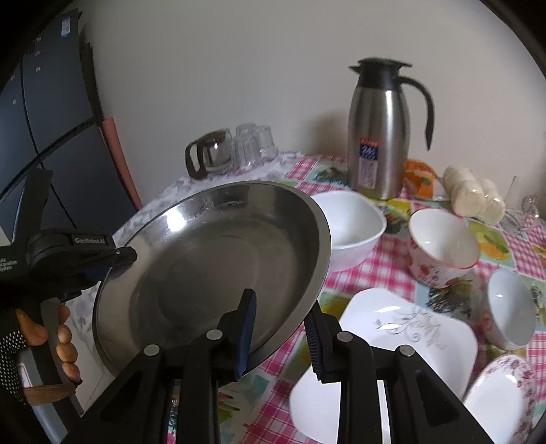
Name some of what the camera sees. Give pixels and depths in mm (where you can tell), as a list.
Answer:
- round steel plate (211, 266): 184 mm
- plain white bowl (347, 229): 312 mm
- glass coffee pot (208, 154)
- floral plate (501, 396)
- red-flowered bowl (440, 246): 253 mm
- dark cabinet (44, 113)

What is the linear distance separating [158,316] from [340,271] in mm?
219

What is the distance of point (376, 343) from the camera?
183 mm

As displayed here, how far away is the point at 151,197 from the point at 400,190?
4.541 ft

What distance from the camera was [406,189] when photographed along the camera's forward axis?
1.280 ft

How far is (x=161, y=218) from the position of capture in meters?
0.221

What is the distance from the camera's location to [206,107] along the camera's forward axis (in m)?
0.621

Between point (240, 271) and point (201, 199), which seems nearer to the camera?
point (240, 271)

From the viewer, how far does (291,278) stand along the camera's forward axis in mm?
151

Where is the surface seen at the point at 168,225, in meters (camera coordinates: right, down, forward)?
(-0.129, -0.018, 0.225)

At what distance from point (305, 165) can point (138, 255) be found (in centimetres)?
43.9

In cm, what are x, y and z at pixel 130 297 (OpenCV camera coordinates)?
(-14.2, 5.5, 16.2)

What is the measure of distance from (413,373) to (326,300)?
0.193 meters

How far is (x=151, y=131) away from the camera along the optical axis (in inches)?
31.83

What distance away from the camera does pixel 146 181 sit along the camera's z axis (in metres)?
1.106

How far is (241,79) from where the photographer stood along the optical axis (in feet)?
1.661

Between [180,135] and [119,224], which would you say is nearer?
[180,135]

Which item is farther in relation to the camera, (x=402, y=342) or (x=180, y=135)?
(x=180, y=135)
